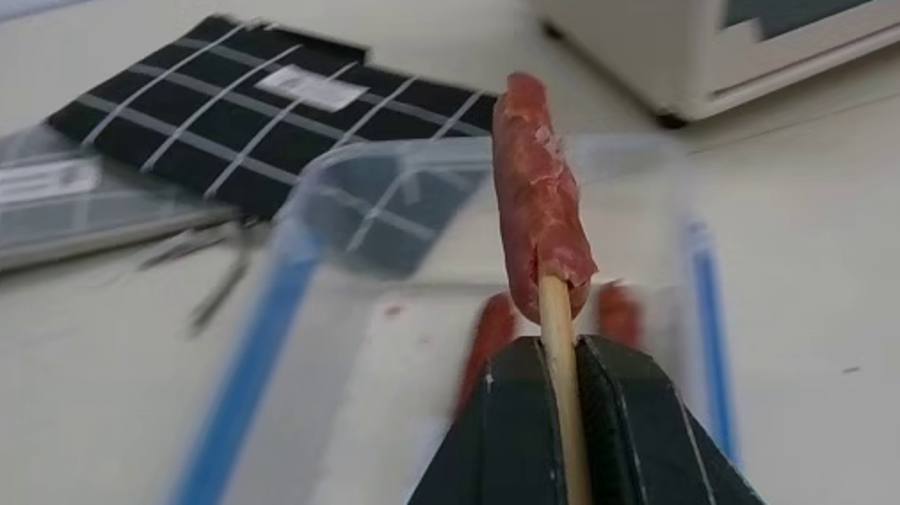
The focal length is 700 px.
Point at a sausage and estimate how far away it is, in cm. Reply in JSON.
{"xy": [541, 210], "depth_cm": 11.8}
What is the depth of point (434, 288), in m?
0.28
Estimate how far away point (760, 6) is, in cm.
28.3
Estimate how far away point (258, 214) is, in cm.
29.0
